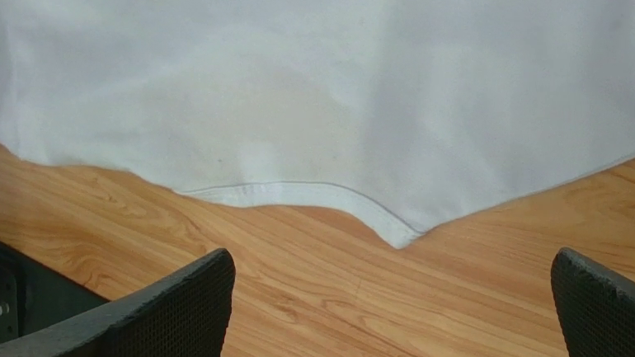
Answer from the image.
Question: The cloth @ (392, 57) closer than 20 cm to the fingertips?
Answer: yes

